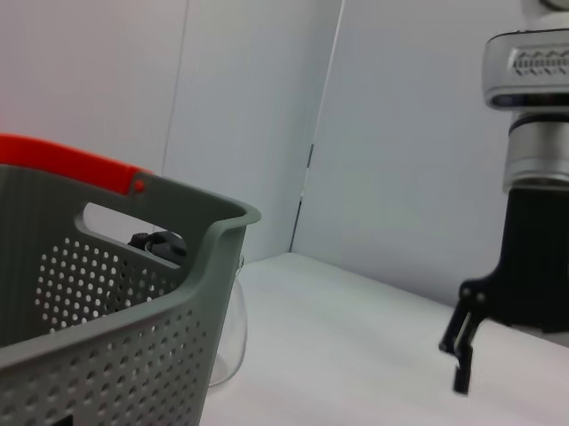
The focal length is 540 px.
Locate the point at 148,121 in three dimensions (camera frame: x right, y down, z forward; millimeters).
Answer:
(-144, -106, 600)

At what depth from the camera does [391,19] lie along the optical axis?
35.58 inches

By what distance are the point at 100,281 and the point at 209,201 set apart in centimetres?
12.8

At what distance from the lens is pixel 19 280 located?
0.46 m

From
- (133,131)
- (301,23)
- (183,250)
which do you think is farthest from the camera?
(301,23)

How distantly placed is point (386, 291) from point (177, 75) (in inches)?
19.73

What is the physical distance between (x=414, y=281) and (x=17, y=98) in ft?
2.26

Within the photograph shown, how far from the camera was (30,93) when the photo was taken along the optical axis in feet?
1.54

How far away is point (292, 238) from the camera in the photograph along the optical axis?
1011mm

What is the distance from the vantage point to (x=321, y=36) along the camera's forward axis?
0.90 metres

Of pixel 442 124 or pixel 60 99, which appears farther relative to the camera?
pixel 442 124

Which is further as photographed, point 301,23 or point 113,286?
point 301,23

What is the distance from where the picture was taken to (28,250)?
461 mm

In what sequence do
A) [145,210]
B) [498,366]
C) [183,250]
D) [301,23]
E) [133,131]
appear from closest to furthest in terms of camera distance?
[145,210] < [183,250] < [133,131] < [498,366] < [301,23]

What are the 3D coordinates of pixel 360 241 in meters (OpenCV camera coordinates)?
(0.145, 0.046, 0.965)

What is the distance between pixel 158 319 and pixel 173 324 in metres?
0.02

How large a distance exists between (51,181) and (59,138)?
74 mm

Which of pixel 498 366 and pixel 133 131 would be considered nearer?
pixel 133 131

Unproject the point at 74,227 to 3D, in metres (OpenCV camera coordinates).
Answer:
(-0.169, 0.009, 0.449)

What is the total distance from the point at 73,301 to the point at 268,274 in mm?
439

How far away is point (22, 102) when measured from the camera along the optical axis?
1.529 feet

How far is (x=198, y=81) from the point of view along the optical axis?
0.66 metres

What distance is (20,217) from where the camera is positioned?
455 mm
